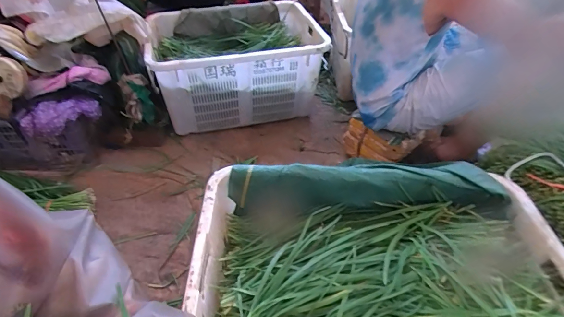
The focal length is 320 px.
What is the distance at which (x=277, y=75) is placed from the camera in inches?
47.27

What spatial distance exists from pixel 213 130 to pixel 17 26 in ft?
2.414

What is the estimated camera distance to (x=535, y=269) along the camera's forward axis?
633 millimetres

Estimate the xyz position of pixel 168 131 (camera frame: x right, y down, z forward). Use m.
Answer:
(-0.445, -0.107, 1.241)

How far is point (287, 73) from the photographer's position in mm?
1210

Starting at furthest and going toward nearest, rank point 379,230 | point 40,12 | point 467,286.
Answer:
point 40,12
point 379,230
point 467,286

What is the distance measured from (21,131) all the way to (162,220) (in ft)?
1.782

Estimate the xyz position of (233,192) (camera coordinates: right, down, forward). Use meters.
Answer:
(-0.112, 0.077, 0.730)

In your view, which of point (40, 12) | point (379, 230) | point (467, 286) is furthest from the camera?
point (40, 12)

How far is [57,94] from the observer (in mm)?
990

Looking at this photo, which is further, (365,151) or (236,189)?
(365,151)

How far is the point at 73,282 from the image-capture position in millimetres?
270

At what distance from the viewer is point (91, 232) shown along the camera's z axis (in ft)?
1.008

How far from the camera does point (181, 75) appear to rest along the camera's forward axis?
106.7 cm

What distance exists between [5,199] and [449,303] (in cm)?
68.1

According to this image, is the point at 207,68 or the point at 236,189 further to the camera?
the point at 207,68

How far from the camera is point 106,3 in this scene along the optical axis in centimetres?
104.7

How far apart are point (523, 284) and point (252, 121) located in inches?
38.81

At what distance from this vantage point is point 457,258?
2.185 ft

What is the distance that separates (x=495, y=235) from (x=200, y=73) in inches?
36.47

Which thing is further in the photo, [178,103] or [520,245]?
[178,103]

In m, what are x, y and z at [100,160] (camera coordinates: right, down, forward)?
(-0.680, 0.009, 1.175)

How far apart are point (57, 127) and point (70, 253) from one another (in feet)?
2.887
